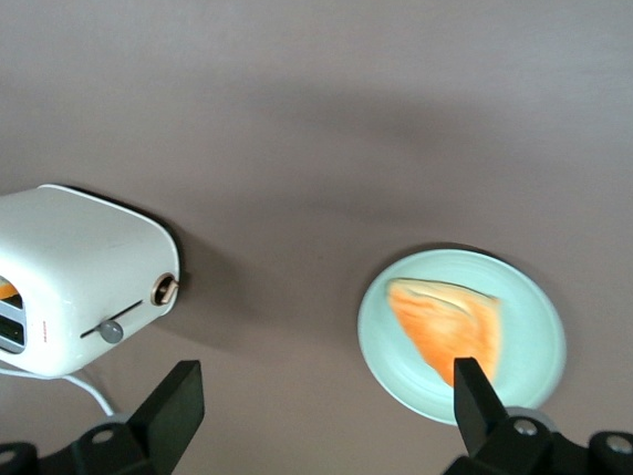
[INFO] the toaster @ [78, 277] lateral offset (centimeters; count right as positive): -25.4
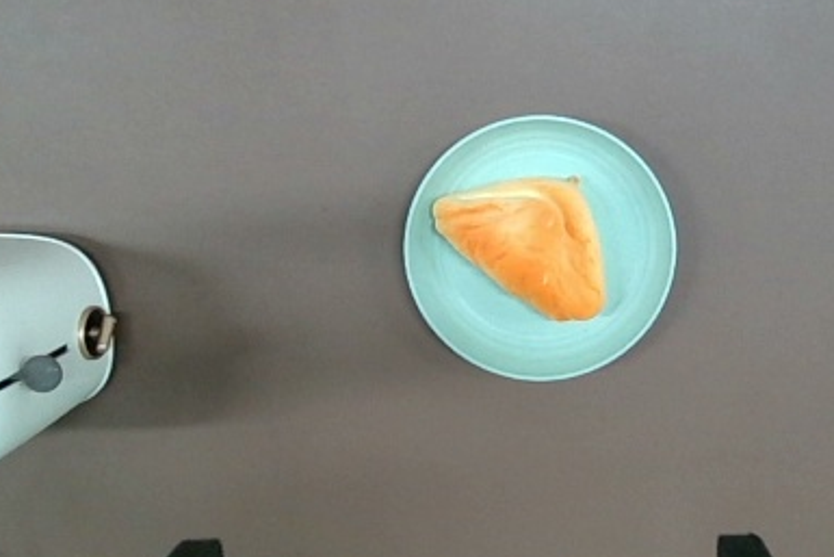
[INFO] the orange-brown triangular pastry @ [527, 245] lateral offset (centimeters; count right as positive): +0.4
